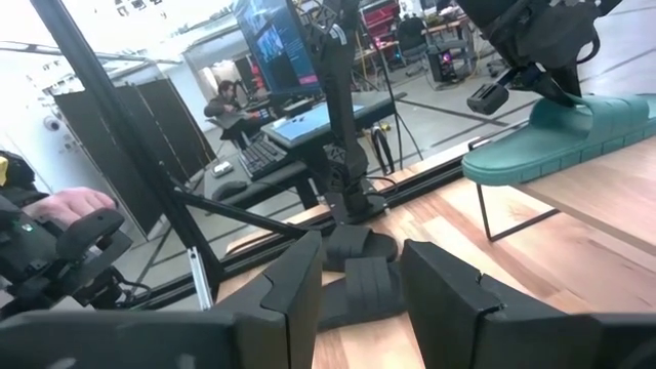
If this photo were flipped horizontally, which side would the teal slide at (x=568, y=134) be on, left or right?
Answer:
left
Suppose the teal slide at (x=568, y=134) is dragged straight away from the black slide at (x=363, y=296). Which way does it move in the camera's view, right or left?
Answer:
right
